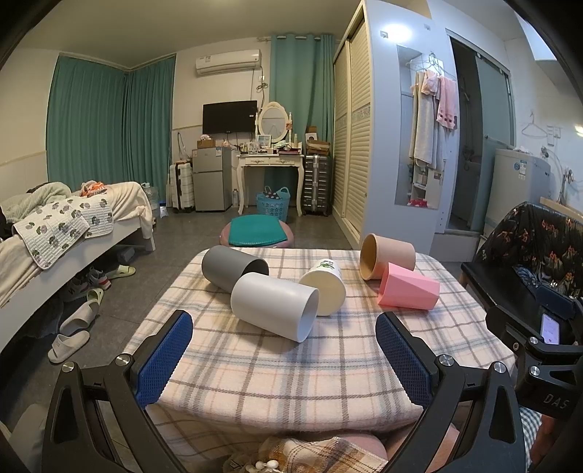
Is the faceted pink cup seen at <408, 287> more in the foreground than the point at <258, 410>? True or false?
False

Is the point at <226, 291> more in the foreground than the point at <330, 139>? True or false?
True

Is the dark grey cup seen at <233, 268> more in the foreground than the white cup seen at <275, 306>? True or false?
False

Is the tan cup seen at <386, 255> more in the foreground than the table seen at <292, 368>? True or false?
False

